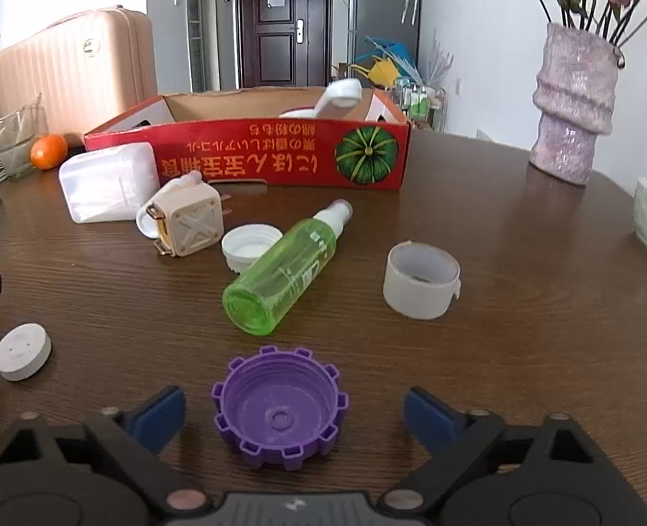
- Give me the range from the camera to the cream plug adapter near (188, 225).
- approximately 242mm
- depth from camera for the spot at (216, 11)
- approximately 3221mm
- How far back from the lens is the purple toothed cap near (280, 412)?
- approximately 141mm
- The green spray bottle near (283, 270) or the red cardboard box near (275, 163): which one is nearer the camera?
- the green spray bottle
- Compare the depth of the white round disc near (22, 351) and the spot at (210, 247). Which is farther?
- the spot at (210, 247)
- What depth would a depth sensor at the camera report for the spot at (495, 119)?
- approximately 1214mm
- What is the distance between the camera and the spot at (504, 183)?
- approximately 415mm
